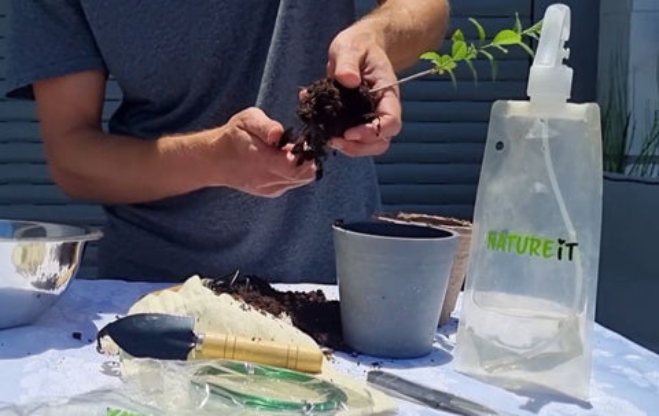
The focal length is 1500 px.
Operator: What's the camera depth reading for the gray plastic pot?
Robot: 1.46m
Operator: Checking: how far is the bonsai tree from my camera right now?
Robot: 1.53m
Operator: What's the distance from my viewpoint to the garden trowel?
Robot: 1.38m
